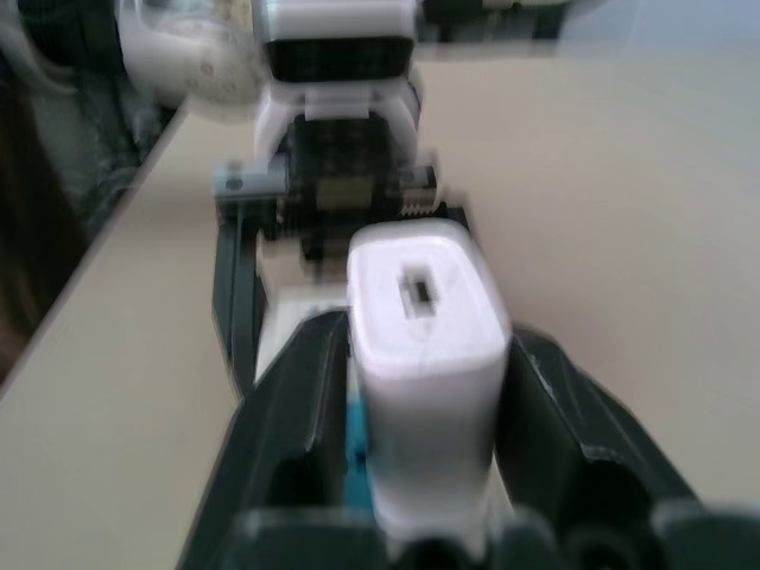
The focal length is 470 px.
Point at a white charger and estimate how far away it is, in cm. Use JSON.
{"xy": [431, 331], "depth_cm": 7.5}
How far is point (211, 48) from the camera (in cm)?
20.7
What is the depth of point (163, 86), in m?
0.224
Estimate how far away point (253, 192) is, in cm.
15.8
